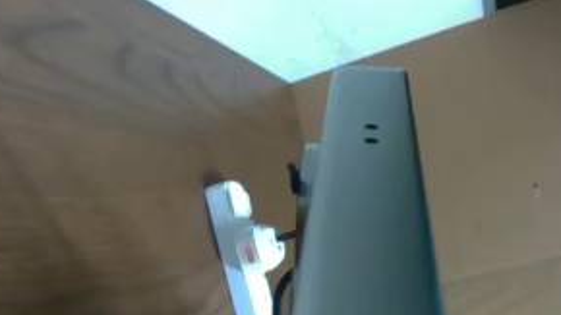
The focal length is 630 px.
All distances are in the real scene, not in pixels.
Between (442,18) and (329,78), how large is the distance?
23.2 cm

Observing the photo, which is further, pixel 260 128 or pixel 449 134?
pixel 449 134

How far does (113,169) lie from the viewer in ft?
1.829

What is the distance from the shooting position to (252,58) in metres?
0.984

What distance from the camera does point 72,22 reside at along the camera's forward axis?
1.870 feet

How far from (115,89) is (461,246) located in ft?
2.060

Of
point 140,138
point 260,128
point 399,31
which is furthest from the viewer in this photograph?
point 399,31

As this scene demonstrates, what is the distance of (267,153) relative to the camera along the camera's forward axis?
3.082 ft

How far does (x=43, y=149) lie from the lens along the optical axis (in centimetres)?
48.0

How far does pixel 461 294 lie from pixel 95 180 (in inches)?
26.29

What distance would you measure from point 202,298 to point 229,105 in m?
0.308

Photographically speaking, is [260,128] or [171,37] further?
[260,128]

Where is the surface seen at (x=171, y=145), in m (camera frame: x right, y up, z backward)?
(-0.110, 0.010, -0.668)

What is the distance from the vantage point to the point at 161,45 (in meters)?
0.717

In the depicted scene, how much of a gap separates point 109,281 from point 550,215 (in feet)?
2.333

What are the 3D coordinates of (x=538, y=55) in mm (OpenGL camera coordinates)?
(409, 162, -975)

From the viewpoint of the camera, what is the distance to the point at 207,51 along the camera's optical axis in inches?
33.05

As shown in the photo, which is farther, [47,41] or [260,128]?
[260,128]

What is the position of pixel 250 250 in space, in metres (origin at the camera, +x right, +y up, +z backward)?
(-0.030, -0.099, -0.668)

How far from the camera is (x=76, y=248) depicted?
0.478 metres

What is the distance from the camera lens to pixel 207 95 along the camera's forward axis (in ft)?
2.607

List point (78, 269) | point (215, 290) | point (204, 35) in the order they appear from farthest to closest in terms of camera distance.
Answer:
point (204, 35) > point (215, 290) > point (78, 269)

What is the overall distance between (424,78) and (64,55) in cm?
65.3
